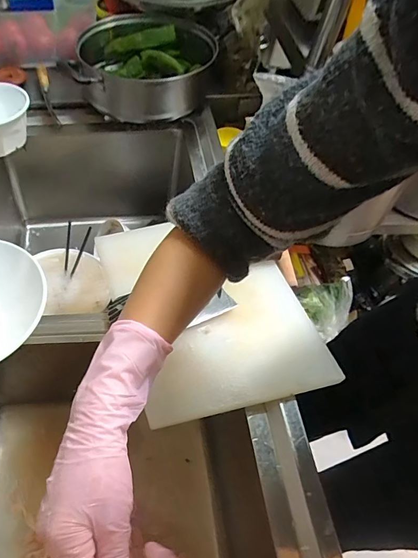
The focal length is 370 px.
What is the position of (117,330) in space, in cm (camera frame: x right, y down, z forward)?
(-7.3, 4.3, 28.4)

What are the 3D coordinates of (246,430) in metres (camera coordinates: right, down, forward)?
(0.061, 0.263, 0.621)

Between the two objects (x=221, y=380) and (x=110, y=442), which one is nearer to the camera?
(x=110, y=442)

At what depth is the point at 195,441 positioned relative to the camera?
656 millimetres

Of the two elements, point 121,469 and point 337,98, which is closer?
point 121,469

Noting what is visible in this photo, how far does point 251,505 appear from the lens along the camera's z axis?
0.564 m

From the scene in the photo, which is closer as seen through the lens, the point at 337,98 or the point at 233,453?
the point at 337,98

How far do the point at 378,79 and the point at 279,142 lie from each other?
0.063 m

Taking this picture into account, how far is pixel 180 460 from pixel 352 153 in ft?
1.829

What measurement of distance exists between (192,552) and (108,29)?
1155mm

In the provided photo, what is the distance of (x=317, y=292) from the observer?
131.7 cm

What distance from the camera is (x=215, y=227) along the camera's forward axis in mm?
323

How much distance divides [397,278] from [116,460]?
4.784 feet

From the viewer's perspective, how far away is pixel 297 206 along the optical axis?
0.991 ft

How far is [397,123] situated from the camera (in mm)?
251

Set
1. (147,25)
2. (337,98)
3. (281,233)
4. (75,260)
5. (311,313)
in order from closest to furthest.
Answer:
(337,98), (281,233), (75,260), (147,25), (311,313)

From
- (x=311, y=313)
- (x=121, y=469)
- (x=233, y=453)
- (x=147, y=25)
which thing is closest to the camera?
(x=121, y=469)

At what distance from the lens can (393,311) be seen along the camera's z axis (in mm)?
633

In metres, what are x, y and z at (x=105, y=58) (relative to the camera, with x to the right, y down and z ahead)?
(-0.271, -0.517, 1.004)

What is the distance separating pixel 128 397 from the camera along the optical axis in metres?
0.255

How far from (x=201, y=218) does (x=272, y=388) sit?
0.278m

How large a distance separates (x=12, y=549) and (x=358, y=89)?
703mm

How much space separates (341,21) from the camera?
84.2 cm
